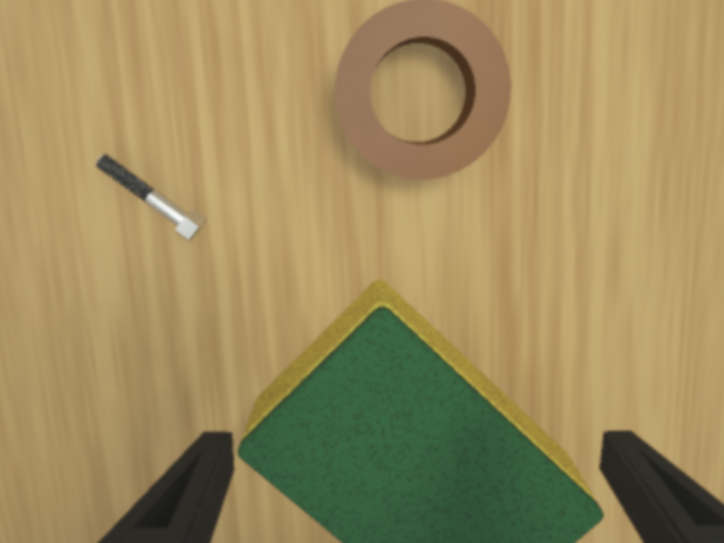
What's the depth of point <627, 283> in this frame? 21.6 centimeters
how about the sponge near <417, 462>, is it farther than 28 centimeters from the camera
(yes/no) no
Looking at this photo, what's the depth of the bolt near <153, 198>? 20.0 centimeters
